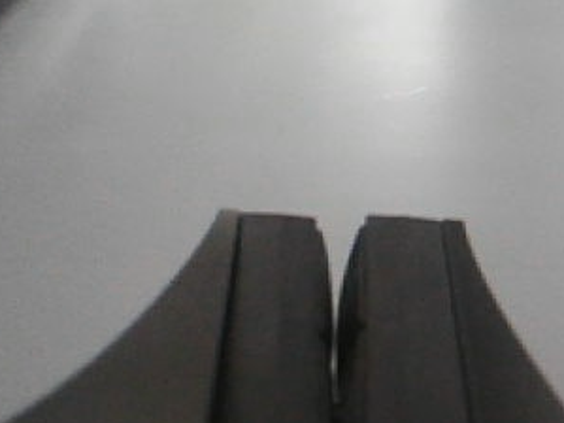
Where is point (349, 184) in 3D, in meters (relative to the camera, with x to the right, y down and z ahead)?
(0.129, -0.051, 1.782)

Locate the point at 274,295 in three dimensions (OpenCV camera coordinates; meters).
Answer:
(-0.001, 0.010, 0.111)

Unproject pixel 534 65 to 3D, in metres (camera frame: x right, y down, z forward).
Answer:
(0.586, -0.336, 2.136)

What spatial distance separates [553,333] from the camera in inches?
55.27

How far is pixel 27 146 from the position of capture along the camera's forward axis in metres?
1.997

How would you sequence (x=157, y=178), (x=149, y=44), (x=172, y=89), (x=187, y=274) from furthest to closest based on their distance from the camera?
(x=149, y=44)
(x=172, y=89)
(x=157, y=178)
(x=187, y=274)

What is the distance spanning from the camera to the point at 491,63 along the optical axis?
2163 millimetres

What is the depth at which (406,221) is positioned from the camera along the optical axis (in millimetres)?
128

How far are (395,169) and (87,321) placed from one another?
0.646 m

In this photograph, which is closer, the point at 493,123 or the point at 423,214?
the point at 423,214

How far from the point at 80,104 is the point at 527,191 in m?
1.020

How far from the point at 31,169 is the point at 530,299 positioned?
102.0 centimetres

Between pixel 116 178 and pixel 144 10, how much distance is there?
35.30 inches

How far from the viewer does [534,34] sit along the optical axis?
2.279m

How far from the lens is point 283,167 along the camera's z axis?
1.846 metres

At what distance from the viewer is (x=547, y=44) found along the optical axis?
2220 millimetres

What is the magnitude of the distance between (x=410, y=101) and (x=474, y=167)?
0.991 ft

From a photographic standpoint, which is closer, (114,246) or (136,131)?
(114,246)

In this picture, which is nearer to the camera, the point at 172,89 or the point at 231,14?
the point at 172,89

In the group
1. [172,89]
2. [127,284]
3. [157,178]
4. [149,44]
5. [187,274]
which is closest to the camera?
[187,274]

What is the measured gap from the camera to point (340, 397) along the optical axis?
0.325 ft

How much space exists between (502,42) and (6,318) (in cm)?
133.4

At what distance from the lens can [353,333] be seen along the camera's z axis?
107 mm
